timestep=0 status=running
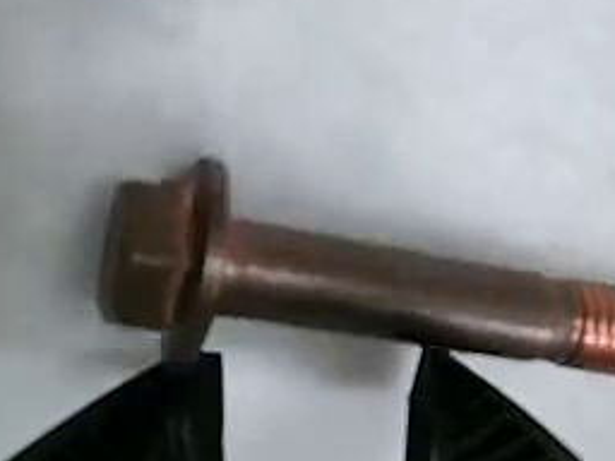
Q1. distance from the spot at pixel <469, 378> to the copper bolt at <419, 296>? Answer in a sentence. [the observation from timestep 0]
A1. The Euclidean distance from the spot at pixel <469, 378> to the copper bolt at <419, 296> measures 1.2 centimetres.

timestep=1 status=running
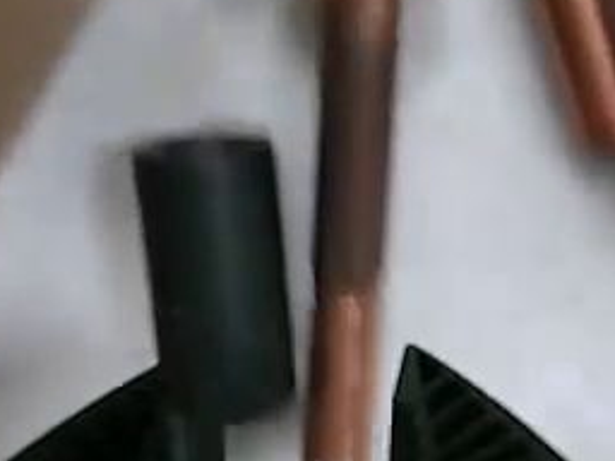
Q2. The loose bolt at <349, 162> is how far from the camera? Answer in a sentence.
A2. The z-distance from the camera to the loose bolt at <349, 162> is 12.9 centimetres.

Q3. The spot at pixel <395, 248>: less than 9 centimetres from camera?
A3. No.

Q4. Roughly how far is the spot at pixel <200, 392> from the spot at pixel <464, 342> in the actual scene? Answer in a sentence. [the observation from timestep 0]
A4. The distance from the spot at pixel <200, 392> to the spot at pixel <464, 342> is 2.9 centimetres.

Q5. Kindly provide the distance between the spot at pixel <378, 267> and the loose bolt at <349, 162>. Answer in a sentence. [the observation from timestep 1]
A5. The segment joining the spot at pixel <378, 267> and the loose bolt at <349, 162> has a length of 1.5 centimetres.

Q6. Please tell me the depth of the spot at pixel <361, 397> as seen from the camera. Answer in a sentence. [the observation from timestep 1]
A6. The photo places the spot at pixel <361, 397> at a depth of 13.9 centimetres.

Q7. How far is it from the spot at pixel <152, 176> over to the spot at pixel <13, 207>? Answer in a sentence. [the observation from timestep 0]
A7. A straight line from the spot at pixel <152, 176> to the spot at pixel <13, 207> would be 1.6 centimetres long.

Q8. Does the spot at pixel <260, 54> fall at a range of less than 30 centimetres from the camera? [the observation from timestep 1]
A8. Yes.

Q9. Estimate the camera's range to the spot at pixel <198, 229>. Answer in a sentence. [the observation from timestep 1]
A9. Relative to the camera, the spot at pixel <198, 229> sits at a depth of 12.8 centimetres.

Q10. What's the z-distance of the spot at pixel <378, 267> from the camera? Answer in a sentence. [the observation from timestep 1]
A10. The depth of the spot at pixel <378, 267> is 13.5 centimetres.

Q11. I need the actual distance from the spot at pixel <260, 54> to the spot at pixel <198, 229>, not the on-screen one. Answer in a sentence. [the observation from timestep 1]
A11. Measured in 3D, the distance from the spot at pixel <260, 54> to the spot at pixel <198, 229> is 2.6 centimetres.

